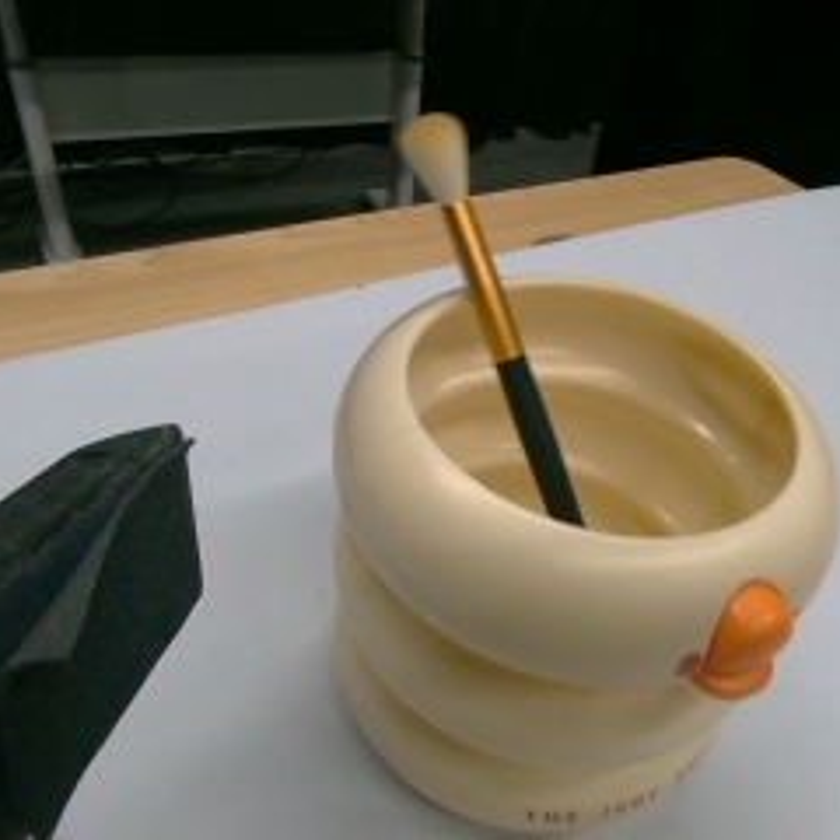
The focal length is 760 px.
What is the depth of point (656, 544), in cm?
12.2
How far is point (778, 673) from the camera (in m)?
0.22
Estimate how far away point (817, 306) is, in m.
0.40
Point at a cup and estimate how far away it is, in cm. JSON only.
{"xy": [551, 645], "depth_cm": 12.5}
